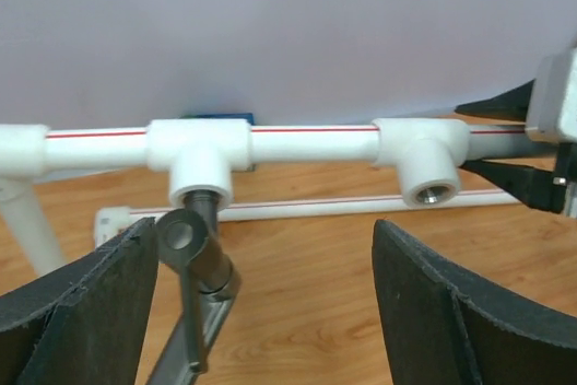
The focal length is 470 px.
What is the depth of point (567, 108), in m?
0.203
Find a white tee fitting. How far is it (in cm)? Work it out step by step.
Location: (423, 142)
Endpoints: (421, 118), (421, 206)
Apparent size = 206 - 118 = 88 px
Actual size ≈ 5.9 cm
Depth = focal length * actual size / apparent size = 470 * 5.9 / 88 = 31.5 cm
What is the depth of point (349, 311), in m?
0.651
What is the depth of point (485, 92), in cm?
94.7
